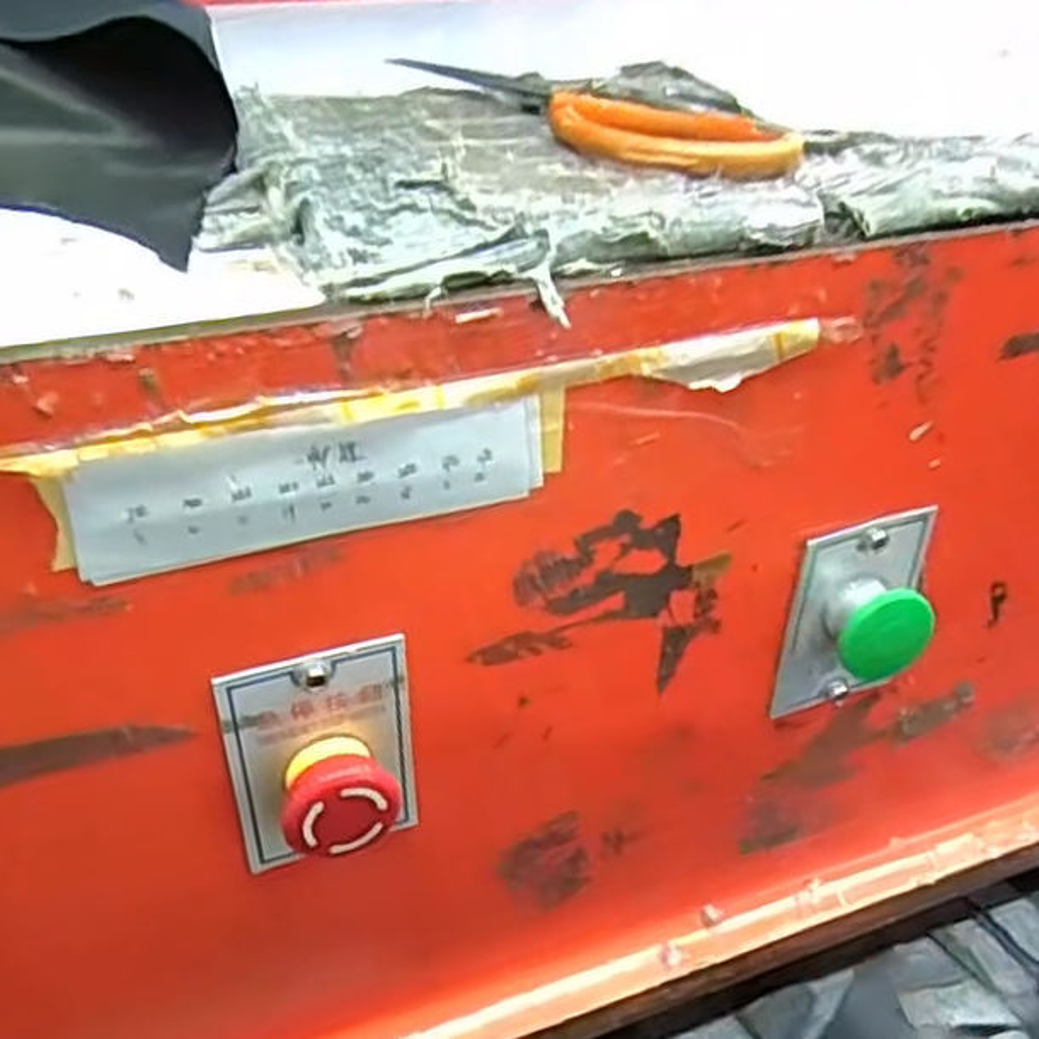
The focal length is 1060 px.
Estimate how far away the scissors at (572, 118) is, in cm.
39.6
